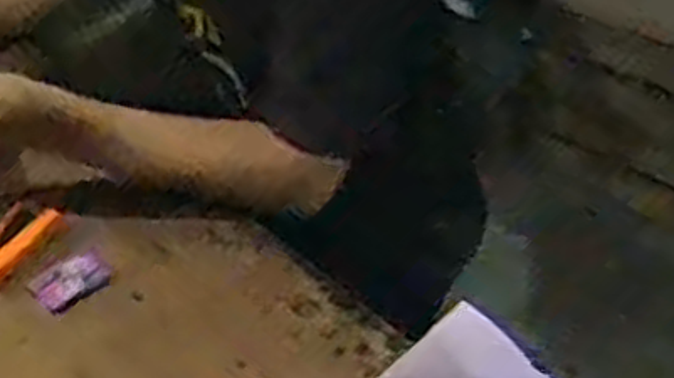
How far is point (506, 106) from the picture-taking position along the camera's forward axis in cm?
127.0

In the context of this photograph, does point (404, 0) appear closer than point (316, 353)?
No

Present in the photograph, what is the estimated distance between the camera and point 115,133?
39.45 inches

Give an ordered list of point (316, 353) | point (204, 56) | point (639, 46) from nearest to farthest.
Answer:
point (316, 353), point (204, 56), point (639, 46)

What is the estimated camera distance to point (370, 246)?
1422mm

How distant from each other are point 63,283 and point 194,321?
12.6 centimetres

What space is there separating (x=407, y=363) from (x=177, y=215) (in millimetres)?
317

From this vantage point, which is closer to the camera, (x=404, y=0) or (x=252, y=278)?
(x=252, y=278)

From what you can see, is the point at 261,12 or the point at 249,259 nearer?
the point at 249,259

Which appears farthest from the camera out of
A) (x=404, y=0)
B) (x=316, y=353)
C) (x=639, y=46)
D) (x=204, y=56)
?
(x=639, y=46)

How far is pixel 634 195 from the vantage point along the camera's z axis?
151.6 cm

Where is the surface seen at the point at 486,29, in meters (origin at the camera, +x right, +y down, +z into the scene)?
(0.143, -0.153, 1.127)

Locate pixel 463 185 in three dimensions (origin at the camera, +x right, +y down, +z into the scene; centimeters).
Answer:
(14.5, -0.3, 133.8)

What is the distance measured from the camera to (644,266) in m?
1.506

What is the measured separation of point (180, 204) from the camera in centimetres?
103.3

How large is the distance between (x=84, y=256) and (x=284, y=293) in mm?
181

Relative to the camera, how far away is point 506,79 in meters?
1.191

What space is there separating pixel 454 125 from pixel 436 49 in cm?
13.0

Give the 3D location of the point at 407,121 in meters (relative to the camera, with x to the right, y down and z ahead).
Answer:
(0.074, -0.070, 1.221)

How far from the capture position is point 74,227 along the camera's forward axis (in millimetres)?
999

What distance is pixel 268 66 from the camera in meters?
1.220

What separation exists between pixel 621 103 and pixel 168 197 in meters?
0.701

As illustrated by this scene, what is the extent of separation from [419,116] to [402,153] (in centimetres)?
6.5
